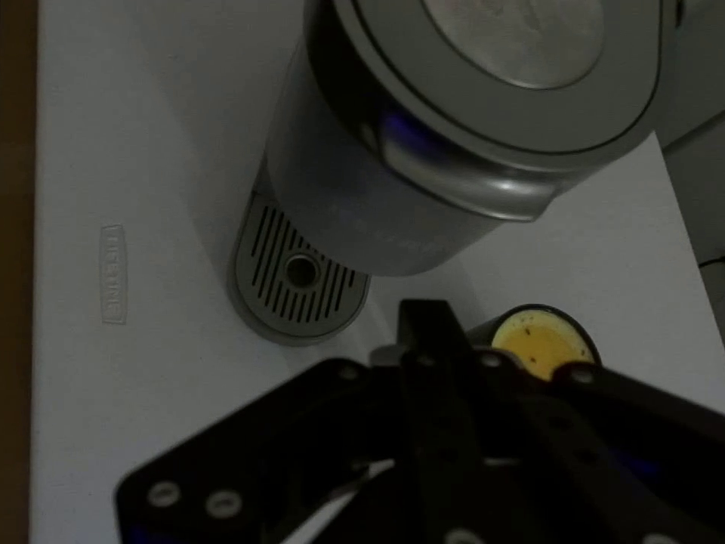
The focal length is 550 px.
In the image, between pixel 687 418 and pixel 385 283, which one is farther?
pixel 385 283

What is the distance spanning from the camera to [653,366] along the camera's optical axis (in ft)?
1.743

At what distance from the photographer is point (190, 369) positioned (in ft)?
1.296

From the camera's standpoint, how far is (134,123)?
43.3 cm

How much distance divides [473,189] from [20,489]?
0.371 meters

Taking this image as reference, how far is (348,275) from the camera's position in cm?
43.8

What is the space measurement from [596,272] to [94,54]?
1.596 feet

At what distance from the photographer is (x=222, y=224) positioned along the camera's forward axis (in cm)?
43.4

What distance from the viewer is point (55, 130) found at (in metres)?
0.411

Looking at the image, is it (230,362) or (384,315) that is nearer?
(230,362)

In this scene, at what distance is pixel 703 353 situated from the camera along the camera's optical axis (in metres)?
0.555

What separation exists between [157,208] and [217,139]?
0.079 metres

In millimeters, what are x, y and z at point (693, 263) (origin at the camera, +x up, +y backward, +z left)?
(9, -587, -337)

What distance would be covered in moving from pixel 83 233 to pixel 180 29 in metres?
0.202

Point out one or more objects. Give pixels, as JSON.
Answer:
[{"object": "flat-lying grey lid", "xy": [519, 106]}]

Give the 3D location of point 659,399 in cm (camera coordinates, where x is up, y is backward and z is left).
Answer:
(-2.6, -11.6, -6.0)

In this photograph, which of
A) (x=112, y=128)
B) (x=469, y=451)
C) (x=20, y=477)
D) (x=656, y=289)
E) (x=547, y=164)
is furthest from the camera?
(x=656, y=289)

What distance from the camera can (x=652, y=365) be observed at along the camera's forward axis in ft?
1.745
